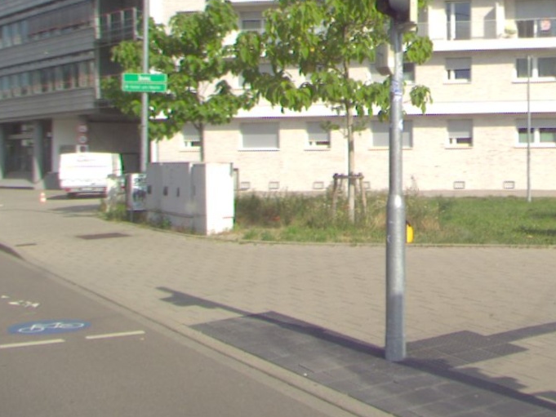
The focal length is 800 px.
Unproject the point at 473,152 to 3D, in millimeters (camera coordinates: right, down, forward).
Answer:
(9805, -2708, 39294)

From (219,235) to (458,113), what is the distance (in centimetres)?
2589

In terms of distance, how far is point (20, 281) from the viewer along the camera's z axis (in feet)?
38.9

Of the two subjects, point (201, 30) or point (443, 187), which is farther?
point (443, 187)

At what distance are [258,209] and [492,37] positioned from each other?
74.3 feet

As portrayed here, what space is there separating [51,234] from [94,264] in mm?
5057

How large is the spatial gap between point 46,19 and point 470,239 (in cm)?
4432

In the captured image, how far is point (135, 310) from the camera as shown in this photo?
30.9 ft

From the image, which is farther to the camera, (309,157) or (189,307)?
(309,157)

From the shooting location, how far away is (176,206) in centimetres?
1770

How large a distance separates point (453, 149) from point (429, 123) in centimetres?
179

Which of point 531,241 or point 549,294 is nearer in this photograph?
point 549,294

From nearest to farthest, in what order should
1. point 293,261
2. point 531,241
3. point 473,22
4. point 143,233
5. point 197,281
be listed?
point 197,281 < point 293,261 < point 531,241 < point 143,233 < point 473,22

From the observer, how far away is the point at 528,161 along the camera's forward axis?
38.3 meters

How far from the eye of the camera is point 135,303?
9.87 m

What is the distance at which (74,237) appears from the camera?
57.7 feet

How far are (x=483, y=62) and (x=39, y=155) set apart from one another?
98.6ft

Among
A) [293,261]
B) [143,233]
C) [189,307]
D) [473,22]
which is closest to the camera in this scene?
[189,307]

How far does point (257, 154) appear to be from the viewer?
43.6 metres

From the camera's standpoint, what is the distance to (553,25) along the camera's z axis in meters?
38.2

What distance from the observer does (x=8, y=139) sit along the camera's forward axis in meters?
60.0

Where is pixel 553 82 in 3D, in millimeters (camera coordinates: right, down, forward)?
(13350, -5883, 37161)

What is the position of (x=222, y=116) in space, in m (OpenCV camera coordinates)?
(-1.48, -2.52, 23.24)
